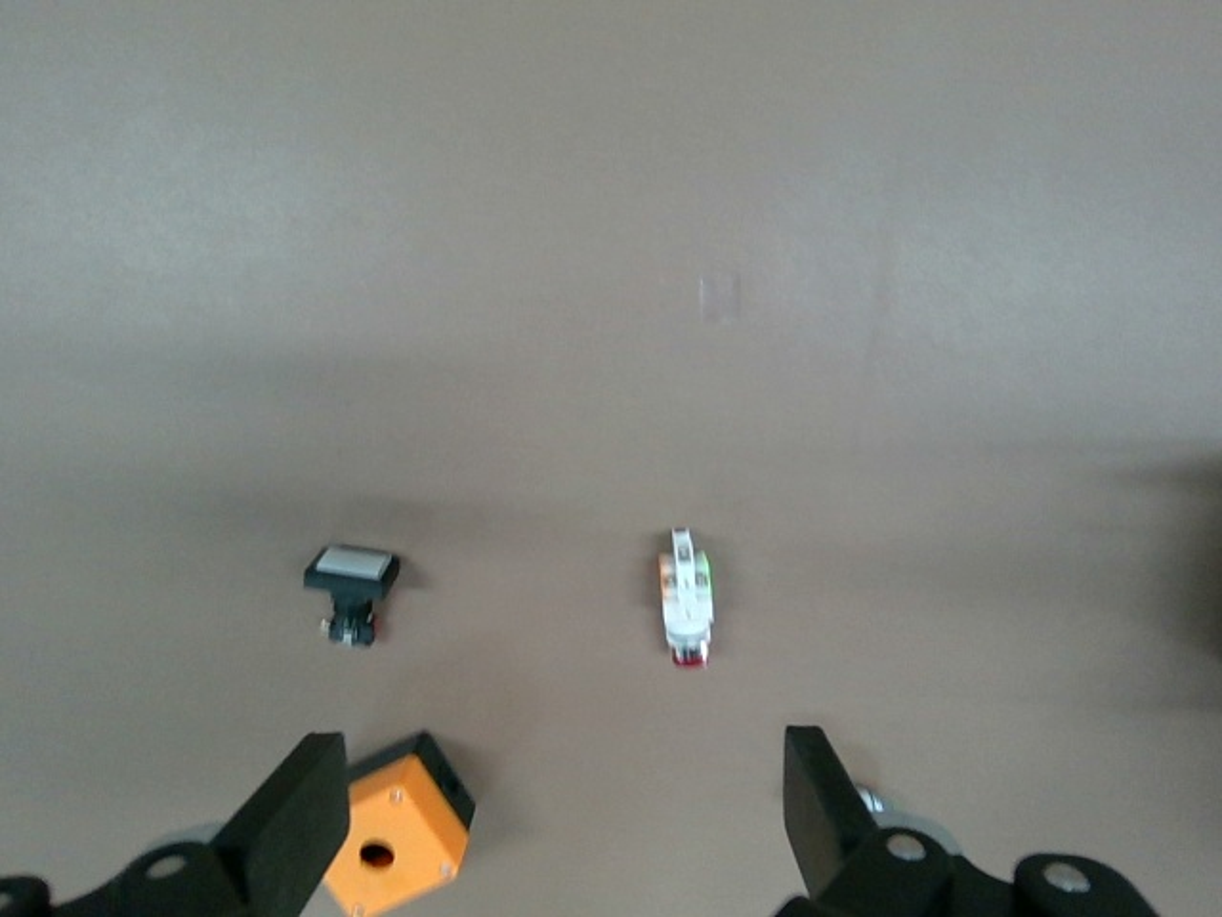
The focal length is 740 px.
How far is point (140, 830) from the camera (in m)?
0.521
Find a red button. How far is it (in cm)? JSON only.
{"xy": [686, 604], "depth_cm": 44.4}
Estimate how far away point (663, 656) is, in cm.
49.0
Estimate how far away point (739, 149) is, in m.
0.421
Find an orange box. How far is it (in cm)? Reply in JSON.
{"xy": [386, 828], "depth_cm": 44.6}
